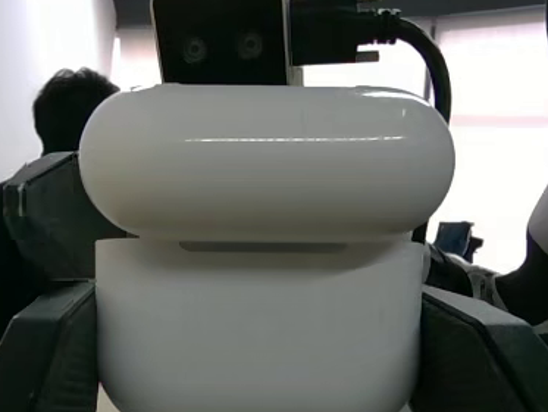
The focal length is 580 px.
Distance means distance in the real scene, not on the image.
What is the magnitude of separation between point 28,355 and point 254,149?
0.038 m

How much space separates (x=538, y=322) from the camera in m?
0.315

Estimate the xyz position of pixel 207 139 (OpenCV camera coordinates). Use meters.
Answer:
(-0.009, -0.009, 0.078)

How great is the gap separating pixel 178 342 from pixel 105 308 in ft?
0.041

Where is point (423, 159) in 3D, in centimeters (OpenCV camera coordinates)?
(1.9, -0.6, 7.9)

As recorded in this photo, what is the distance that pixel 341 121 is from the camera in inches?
3.16

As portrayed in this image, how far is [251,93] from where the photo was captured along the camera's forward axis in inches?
3.28

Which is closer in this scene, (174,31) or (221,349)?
(221,349)

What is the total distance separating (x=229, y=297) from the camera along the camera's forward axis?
8.4 centimetres

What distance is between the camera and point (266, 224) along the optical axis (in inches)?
3.15

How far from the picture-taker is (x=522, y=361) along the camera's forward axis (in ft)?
0.228

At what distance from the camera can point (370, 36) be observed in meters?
0.181

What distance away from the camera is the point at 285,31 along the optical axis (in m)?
0.181

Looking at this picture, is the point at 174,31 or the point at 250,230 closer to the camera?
the point at 250,230

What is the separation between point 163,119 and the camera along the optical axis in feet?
0.258

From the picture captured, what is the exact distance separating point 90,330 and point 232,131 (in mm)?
36

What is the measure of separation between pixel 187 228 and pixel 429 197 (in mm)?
33

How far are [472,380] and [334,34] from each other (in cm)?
13.0

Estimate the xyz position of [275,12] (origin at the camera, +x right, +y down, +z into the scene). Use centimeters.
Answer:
(0.0, -5.7, 18.0)

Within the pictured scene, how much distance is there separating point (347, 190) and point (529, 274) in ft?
0.897
